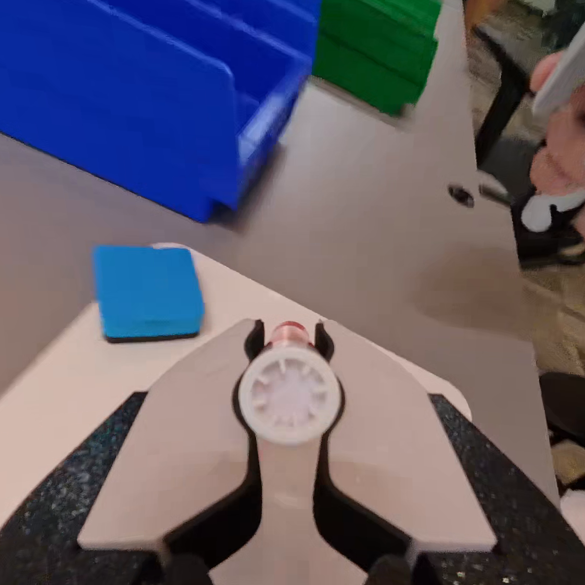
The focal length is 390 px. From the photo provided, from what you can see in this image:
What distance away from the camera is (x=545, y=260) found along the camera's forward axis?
1160 mm

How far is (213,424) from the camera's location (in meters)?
0.08

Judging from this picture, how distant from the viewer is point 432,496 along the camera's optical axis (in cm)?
6.4

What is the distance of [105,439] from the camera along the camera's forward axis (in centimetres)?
7.6

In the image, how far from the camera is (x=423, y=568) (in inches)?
2.17

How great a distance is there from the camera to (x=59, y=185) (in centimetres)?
26.1

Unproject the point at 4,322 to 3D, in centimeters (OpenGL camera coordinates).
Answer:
(-14.0, -1.7, -18.9)

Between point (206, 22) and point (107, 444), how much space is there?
40.1cm

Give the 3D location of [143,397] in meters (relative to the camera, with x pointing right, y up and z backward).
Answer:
(-0.035, -0.025, -0.088)

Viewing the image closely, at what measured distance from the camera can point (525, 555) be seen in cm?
5.4

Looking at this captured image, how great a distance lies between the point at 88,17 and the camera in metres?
0.20

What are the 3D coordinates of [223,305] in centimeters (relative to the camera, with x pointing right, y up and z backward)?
(-4.2, -1.1, -23.8)

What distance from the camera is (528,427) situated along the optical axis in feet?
0.84
